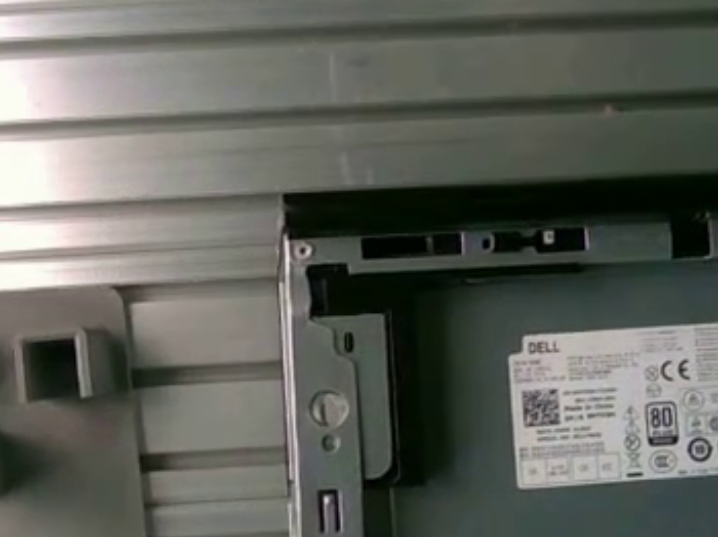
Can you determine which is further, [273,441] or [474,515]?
[273,441]

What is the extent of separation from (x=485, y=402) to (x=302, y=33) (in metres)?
0.232

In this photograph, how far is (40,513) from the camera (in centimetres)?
35.2

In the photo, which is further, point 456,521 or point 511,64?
point 511,64

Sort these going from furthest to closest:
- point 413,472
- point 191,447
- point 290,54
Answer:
point 290,54, point 191,447, point 413,472

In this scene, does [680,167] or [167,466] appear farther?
[680,167]

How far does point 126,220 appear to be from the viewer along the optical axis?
376 mm

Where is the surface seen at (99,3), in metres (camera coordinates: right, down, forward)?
(-0.123, -0.126, 0.385)

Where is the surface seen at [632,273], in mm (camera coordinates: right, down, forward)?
(76, 2, 236)

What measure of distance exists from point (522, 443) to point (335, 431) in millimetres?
55

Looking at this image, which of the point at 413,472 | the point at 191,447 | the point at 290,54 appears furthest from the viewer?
the point at 290,54

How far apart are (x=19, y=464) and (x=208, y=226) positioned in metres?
0.140

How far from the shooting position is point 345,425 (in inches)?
8.27

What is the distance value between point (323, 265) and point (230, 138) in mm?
186

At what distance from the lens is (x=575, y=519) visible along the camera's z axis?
0.747 ft

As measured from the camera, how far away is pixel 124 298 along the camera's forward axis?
1.222 ft

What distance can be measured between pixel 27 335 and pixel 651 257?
0.237 metres

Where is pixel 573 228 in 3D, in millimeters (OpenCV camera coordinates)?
(57, -10, 225)

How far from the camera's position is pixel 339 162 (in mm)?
390

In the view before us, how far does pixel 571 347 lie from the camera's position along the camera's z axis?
9.15 inches

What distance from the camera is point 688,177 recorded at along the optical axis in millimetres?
229

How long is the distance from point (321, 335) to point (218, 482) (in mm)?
186

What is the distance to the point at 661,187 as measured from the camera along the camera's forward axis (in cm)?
22.7
